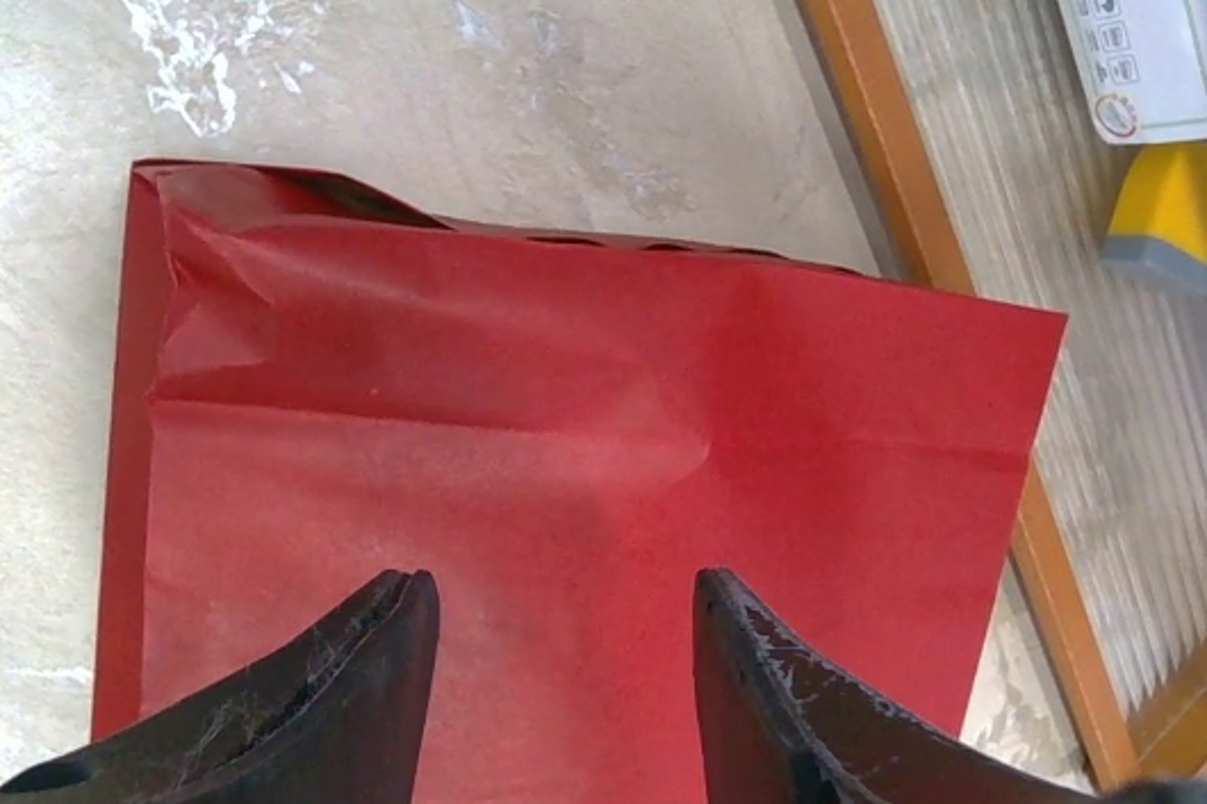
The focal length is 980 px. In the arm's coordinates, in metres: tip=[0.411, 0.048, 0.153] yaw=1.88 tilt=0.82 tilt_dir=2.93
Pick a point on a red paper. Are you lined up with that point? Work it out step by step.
Red paper: at (552, 417)
Going straight down, the gripper lands at: (408, 485)
Offset right in the picture ≈ 0.033 m
Offset up in the picture ≈ 0.014 m
Picture right, in the arm's axes = (cos(yaw), sin(yaw)) = (cos(1.88), sin(1.88)) = (-0.304, 0.953)
Picture up, in the arm's axes = (-sin(yaw), cos(yaw)) = (-0.953, -0.304)
Move = offset right · picture right + offset up · picture up = 0.033 · (-0.304, 0.953) + 0.014 · (-0.953, -0.304) = (-0.023, 0.027) m
New position = tip + move = (0.411, 0.048) + (-0.023, 0.027) = (0.388, 0.075) m
Length of the move = √((-0.023)² + 0.027²) = 0.035 m
Lined up (within 0.02 m)? 0.035 ≥ 0.02, so no
